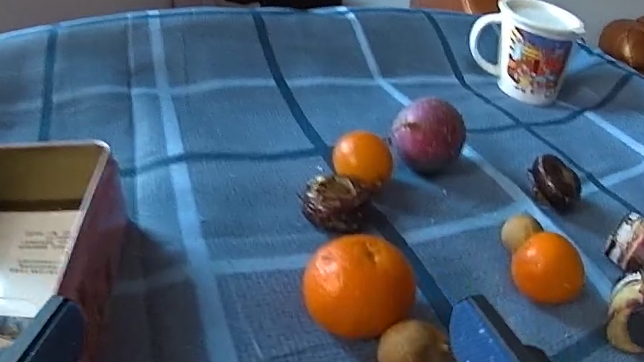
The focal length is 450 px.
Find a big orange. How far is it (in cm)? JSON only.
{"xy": [357, 280], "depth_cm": 17.0}
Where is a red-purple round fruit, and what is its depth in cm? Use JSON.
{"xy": [429, 132], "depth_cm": 26.7}
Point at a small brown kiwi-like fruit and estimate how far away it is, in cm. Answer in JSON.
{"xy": [413, 352], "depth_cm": 14.9}
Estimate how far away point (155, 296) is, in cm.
19.3
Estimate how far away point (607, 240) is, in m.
0.225
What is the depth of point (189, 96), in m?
0.364
